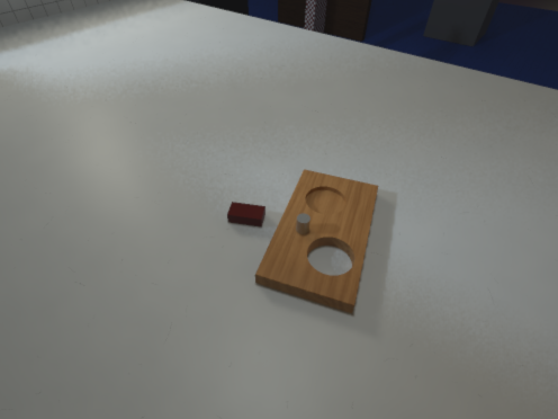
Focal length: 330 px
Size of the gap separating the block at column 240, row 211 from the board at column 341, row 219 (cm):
2
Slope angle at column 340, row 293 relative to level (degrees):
1
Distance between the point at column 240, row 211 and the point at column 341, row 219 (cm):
11
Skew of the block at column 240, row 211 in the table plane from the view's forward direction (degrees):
81
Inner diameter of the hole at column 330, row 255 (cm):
4
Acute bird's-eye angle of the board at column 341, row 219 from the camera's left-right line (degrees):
71
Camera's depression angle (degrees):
46
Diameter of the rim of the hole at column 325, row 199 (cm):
4
